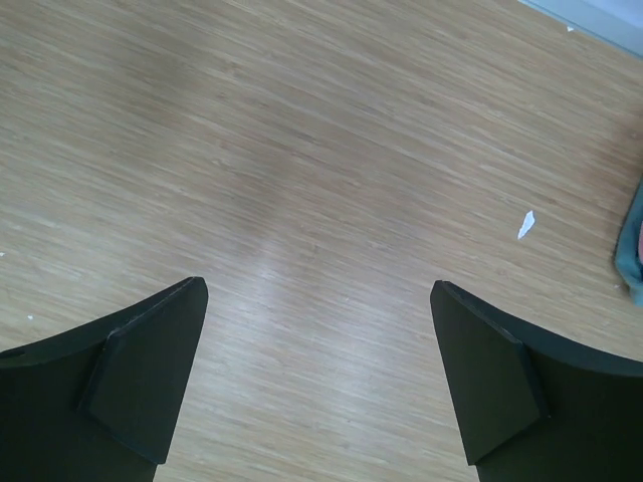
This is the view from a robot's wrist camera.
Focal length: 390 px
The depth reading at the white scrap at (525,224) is 38.0 cm.
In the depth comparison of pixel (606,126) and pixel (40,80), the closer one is pixel (40,80).
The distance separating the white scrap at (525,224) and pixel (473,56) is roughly 16.7 cm.
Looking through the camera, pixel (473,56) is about 36.3 cm away.
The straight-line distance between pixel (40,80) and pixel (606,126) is 51.9 cm.
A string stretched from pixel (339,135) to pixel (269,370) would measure 22.6 cm.
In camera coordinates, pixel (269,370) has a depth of 36.7 cm.
